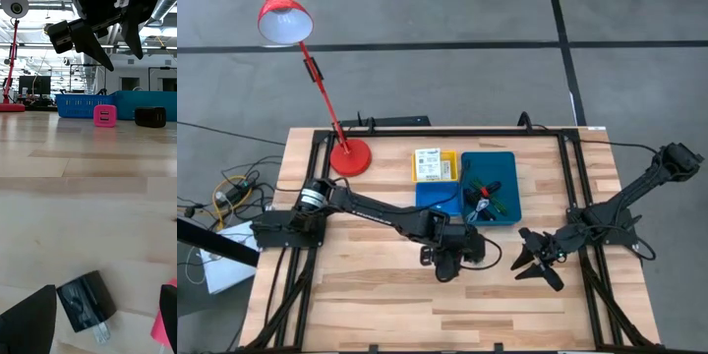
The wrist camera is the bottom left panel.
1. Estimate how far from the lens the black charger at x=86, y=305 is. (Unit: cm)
18.7cm
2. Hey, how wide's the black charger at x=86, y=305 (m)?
0.038m
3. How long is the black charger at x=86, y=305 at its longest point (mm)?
55mm
